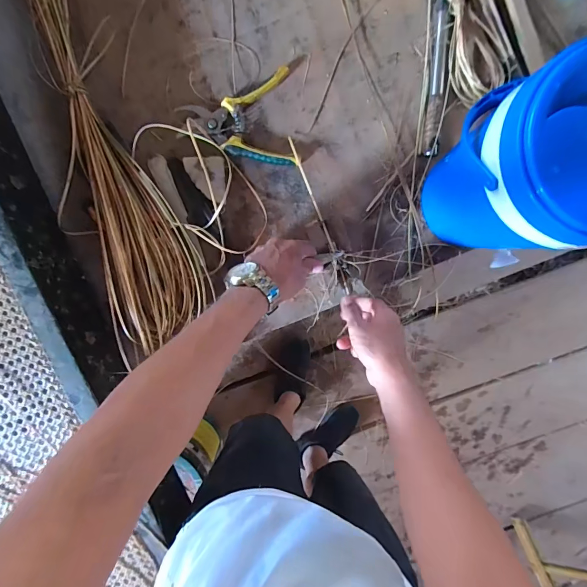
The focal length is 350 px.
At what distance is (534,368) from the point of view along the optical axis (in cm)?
123.7

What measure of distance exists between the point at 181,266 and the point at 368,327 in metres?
0.27

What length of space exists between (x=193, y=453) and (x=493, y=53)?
1.09 metres

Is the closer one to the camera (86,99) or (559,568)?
(86,99)

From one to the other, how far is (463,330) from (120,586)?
115.9 cm

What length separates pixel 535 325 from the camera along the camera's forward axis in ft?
4.00

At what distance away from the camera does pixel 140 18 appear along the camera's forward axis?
20.52 inches

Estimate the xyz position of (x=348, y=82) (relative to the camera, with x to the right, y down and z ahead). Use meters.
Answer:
(0.084, -0.321, 0.533)

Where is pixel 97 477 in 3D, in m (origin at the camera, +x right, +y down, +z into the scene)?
(-0.133, 0.125, 0.237)

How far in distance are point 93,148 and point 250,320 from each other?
13.56 inches

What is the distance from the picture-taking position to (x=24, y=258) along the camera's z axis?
0.44 meters

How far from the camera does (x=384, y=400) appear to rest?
41.1cm

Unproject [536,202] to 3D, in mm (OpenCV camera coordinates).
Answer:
(207, -77, 298)

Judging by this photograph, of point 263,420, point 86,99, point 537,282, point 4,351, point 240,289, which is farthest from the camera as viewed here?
point 537,282

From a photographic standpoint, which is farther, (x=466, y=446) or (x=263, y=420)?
(x=466, y=446)

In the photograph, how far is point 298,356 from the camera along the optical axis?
1.24 metres

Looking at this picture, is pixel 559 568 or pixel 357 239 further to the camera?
pixel 559 568

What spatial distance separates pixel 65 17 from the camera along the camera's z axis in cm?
50.1

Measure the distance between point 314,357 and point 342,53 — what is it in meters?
0.93

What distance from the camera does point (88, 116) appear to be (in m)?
0.50

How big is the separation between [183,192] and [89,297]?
0.690 ft

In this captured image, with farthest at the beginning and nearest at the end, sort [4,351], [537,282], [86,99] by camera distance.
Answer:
[537,282]
[86,99]
[4,351]

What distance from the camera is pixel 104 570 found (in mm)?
213
